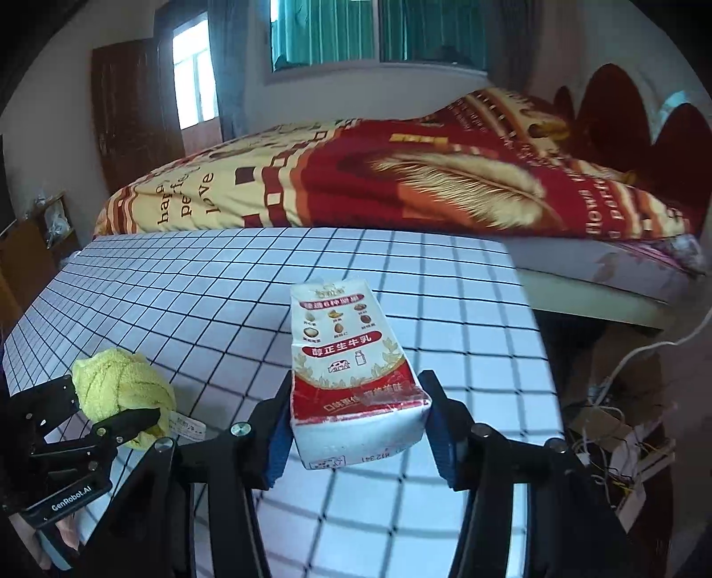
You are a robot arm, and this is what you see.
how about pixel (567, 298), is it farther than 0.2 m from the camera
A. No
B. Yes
B

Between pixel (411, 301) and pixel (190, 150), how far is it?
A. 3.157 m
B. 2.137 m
A

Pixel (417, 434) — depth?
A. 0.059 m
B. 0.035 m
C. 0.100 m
C

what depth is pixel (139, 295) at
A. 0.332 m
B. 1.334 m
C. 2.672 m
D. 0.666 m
A

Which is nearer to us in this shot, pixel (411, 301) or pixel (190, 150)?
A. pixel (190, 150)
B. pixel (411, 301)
B

